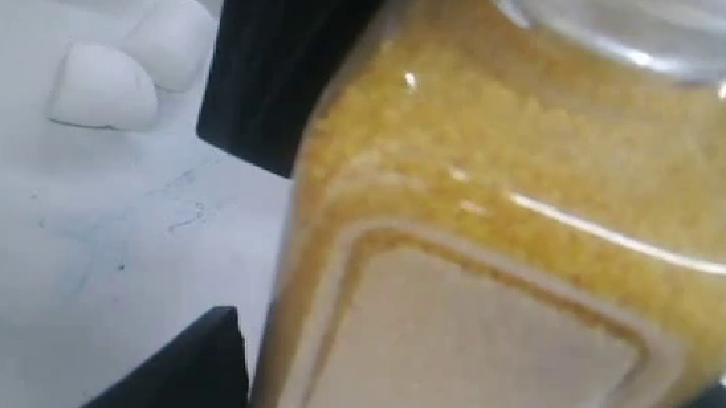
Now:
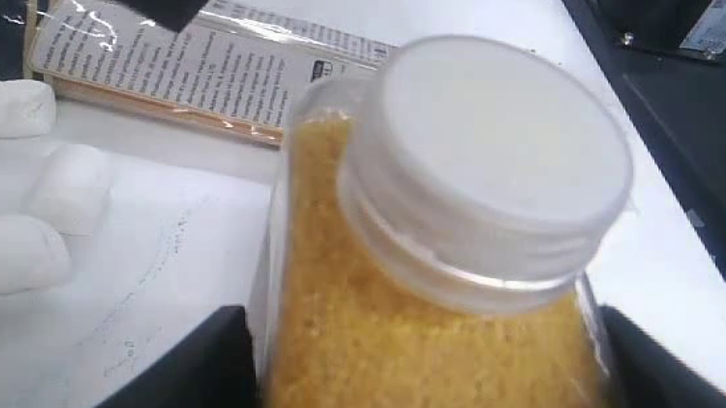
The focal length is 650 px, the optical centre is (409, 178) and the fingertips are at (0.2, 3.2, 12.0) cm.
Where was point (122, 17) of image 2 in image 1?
out of view
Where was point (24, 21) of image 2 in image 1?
out of view
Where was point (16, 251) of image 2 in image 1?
[106, 81]
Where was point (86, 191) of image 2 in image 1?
[184, 44]
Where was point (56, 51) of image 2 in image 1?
out of view
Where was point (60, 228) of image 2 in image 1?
[152, 76]
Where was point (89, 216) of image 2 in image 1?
[182, 72]
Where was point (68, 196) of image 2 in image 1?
[165, 44]
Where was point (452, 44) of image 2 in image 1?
out of view
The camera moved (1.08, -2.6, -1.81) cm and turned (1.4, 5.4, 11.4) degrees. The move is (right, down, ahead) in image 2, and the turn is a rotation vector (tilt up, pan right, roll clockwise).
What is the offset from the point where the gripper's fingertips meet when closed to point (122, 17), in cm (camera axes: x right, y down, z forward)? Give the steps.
Same point in image 1: out of view, so can't triangulate
Depth ≈ 27.7 cm
Right of the camera = (x - centre x) × depth / focal length = (122 - 409) × 27.7 / 650 = -12.2 cm
Down from the camera = (y - centre y) × depth / focal length = (17 - 178) × 27.7 / 650 = -6.9 cm
From the fingertips = (right, down, depth) - fingertips = (-12.2, -6.9, 27.7) - (0.2, 3.2, 12.0) = (-12.4, -10.1, 15.7) cm
Would the fingertips close on that exact spot? no
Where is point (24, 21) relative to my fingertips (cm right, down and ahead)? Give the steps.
Same point in image 1: out of view, so can't triangulate
Depth ≈ 26.2 cm
Right of the camera ≈ -15.3 cm
Down from the camera ≈ -6.2 cm
From the fingertips = (right, down, depth) - fingertips = (-15.3, -6.2, 26.2) - (0.2, 3.2, 12.0) = (-15.5, -9.4, 14.2) cm
Would the fingertips close on that exact spot? no
